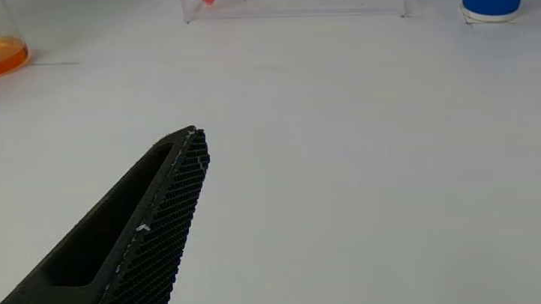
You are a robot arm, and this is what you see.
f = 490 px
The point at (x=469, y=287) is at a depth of 23.9 centimetres.
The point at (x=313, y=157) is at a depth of 34.0 centimetres.
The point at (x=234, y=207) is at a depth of 31.1 centimetres.
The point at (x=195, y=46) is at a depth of 49.7 centimetres.
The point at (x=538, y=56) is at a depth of 41.3 centimetres.
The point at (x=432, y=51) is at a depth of 44.0 centimetres.
